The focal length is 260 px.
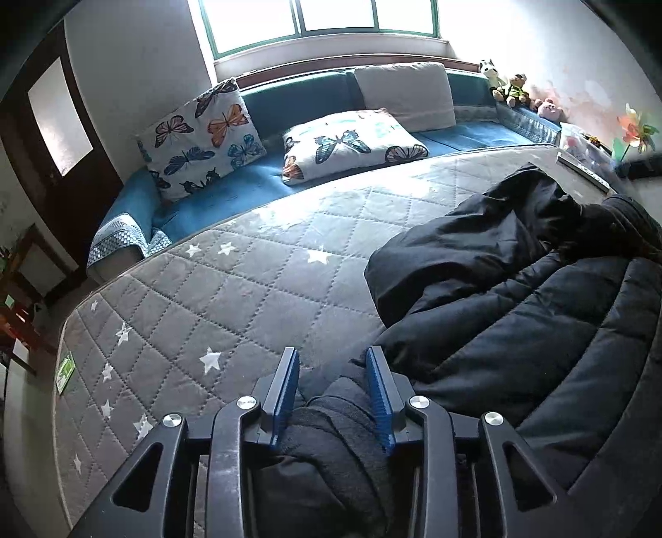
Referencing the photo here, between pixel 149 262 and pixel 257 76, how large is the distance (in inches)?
63.83

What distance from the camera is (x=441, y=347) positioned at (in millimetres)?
116

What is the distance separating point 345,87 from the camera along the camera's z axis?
1.168 m

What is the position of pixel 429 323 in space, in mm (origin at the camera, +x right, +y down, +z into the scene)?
(51, 20, 125)

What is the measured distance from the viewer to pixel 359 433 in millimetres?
89

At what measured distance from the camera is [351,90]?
1.184 meters

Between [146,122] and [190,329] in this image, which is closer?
[190,329]

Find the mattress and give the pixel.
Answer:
(232,298)

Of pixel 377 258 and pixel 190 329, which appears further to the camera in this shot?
pixel 190 329

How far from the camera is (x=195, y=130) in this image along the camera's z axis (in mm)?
1015

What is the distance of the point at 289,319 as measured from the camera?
227mm

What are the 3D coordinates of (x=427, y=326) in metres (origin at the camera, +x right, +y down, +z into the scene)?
(0.050, 0.022, 0.124)

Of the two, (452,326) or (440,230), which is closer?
(452,326)

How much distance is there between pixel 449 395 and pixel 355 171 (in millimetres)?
955

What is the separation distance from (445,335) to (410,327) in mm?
20

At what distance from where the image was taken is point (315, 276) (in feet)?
0.827

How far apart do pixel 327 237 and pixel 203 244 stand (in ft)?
0.561

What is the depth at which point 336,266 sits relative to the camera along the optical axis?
0.256 m
